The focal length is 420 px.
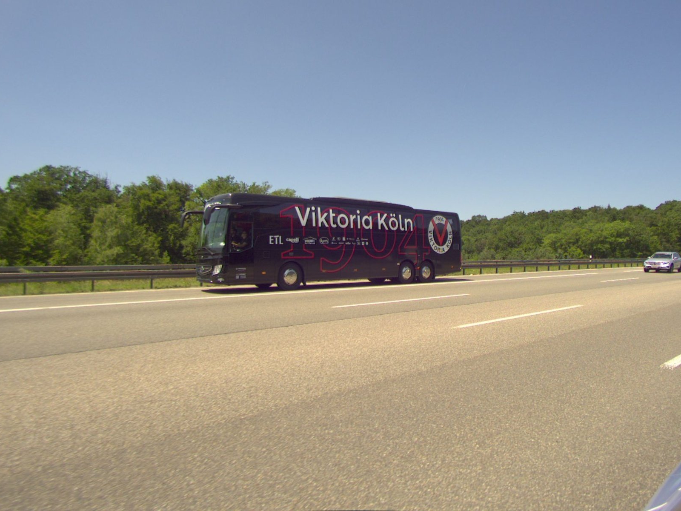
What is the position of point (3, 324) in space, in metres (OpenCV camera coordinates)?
(-6.46, 1.27, 8.40)

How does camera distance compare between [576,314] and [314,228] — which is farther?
[314,228]

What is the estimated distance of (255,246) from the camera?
15.1m

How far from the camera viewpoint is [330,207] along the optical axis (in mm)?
16999

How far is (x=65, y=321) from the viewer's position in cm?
879

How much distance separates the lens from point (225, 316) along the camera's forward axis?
9492mm

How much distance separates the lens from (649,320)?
9.25 metres

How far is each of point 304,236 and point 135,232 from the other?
69587 millimetres

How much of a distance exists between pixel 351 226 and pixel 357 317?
838 cm

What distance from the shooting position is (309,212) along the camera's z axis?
53.7 ft

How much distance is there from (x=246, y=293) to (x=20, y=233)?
4059 cm

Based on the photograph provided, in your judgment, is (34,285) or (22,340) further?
(34,285)

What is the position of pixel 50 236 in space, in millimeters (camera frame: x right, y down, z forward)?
(-29392, -1805, 44000)

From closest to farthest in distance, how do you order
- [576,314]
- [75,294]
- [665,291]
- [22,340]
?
[22,340] < [576,314] < [75,294] < [665,291]

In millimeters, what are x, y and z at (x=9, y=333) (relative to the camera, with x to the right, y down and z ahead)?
(-5661, 1276, 7485)

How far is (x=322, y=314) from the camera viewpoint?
9.72 metres

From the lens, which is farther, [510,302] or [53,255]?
[53,255]

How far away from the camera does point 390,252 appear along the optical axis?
61.0ft

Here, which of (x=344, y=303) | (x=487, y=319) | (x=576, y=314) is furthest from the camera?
(x=344, y=303)

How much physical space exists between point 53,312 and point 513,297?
12648 millimetres

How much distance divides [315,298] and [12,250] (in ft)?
140

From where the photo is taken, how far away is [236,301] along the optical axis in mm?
12189

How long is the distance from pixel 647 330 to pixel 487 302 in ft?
14.6
